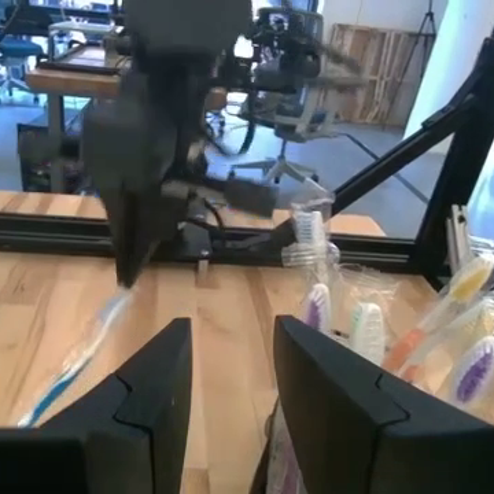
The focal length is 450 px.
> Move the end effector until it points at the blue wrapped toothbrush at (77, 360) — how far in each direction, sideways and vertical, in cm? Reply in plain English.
Move 12.2 cm left and 18.2 cm down to align with the blue wrapped toothbrush at (77, 360).
